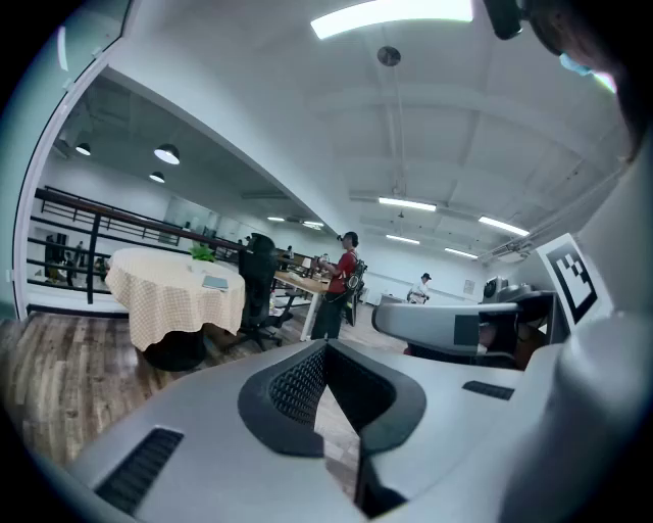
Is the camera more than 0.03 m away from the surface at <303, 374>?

yep

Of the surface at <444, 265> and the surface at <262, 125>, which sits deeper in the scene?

the surface at <444, 265>

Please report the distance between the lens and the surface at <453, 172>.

2.31 m

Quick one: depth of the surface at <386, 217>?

4.96 m

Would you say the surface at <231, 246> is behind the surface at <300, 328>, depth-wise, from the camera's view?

nope

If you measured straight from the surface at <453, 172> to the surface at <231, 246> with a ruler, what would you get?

4.17 m

